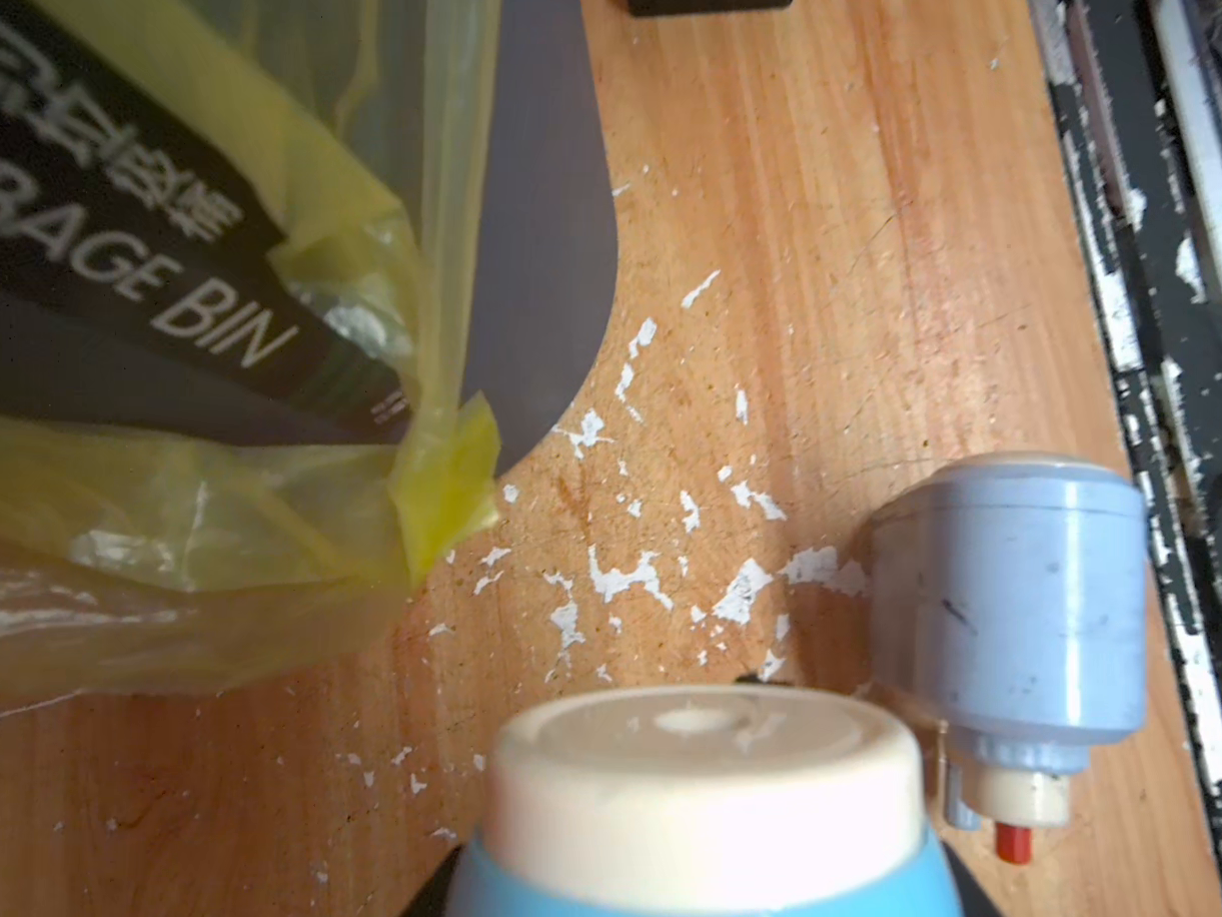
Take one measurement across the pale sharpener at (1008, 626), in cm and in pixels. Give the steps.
Actual span ≈ 9.6 cm
Edges: (1004, 452), (1015, 864)
Span in the image = √((1015 - 1004)² + (864 - 452)²) = 412 px
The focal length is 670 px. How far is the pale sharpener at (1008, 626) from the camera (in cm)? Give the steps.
Depth = focal length · actual span / span in the image = 670 · 9.6 / 412 = 15.6 cm
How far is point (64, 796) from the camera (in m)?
0.234
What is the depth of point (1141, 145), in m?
0.266
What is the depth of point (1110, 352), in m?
0.255
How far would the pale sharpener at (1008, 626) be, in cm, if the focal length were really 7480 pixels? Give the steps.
Depth = focal length · actual span / span in the image = 7480 · 9.6 / 412 = 174.3 cm
